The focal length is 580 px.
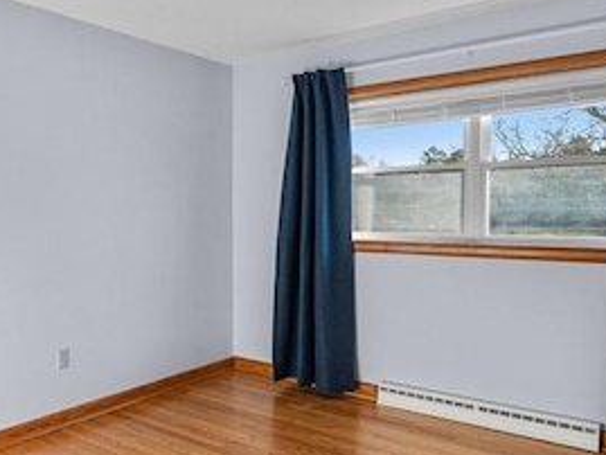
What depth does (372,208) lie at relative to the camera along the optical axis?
387 cm

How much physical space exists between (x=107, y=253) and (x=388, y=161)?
1.87 metres

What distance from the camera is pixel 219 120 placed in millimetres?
4302

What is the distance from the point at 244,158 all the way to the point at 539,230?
6.86ft

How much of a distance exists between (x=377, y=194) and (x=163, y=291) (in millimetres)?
1566

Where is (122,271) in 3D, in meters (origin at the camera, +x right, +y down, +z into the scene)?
(-1.17, 0.28, 3.57)

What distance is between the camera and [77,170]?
10.8 feet

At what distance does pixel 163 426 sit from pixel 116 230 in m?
1.21

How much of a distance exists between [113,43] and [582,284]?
298 centimetres

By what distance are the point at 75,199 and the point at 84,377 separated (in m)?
1.06

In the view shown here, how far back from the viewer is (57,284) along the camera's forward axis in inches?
125

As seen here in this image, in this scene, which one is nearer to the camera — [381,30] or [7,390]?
[7,390]

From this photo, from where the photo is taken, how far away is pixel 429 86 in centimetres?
350

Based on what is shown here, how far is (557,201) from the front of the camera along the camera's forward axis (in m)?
3.23

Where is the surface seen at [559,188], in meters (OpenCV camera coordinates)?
(1.33, -0.21, 3.23)

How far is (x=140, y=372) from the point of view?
3683 mm

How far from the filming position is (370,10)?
3279 millimetres

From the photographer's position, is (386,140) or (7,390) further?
(386,140)

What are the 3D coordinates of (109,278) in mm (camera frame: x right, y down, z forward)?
(-1222, 314, 3482)

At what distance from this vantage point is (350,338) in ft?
12.3
